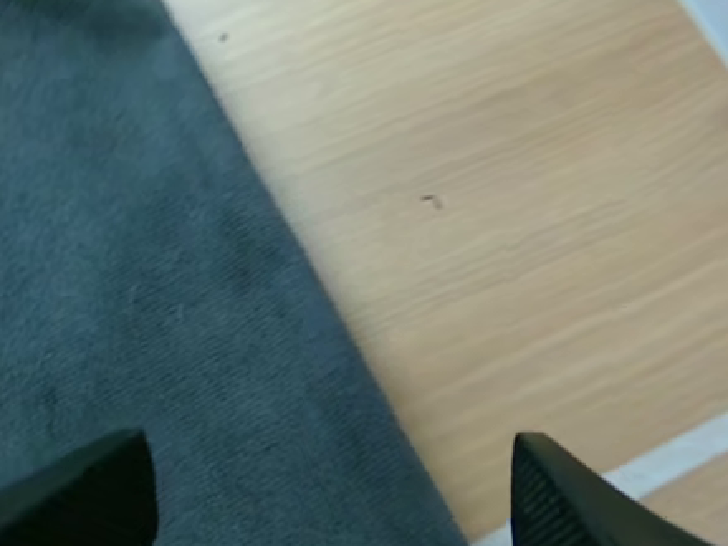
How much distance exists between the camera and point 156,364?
0.735ft

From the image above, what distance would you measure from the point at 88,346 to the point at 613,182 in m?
0.21

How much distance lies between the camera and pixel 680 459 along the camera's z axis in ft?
0.72

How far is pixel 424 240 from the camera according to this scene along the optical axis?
25.0 centimetres

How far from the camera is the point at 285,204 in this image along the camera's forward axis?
257 mm

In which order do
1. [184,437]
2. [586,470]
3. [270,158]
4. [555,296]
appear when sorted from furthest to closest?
1. [270,158]
2. [555,296]
3. [184,437]
4. [586,470]

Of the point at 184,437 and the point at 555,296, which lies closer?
the point at 184,437

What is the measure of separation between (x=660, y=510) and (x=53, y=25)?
1.000 feet

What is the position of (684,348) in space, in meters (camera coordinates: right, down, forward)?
(0.120, 0.028, 0.232)

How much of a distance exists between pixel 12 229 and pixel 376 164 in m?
0.14

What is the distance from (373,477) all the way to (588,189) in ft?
0.46

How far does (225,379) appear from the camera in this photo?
22.1cm

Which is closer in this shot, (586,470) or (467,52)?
(586,470)

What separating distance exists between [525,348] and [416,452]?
5.8cm

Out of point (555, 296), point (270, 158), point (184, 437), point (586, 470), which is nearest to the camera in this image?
point (586, 470)

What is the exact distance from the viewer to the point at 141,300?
0.23 m

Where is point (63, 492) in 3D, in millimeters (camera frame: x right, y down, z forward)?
(-40, 29, 88)

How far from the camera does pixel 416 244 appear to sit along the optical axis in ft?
0.82

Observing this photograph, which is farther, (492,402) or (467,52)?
(467,52)

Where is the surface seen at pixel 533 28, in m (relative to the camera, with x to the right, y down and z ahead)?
(0.074, -0.107, 0.277)

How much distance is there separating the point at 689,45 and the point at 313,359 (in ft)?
0.69

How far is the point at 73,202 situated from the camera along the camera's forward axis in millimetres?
247

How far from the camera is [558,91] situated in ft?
0.88
